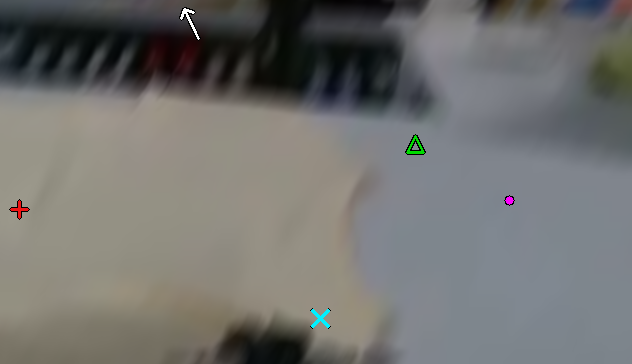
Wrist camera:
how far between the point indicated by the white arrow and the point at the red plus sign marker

roughly 99.3 centimeters

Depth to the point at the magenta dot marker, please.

roughly 56.3 centimeters

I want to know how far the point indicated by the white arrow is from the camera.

roughly 136.0 centimeters

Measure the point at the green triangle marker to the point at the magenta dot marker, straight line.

roughly 12.3 centimeters

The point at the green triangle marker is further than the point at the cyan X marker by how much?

roughly 25.9 centimeters

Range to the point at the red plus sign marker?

roughly 45.6 centimeters

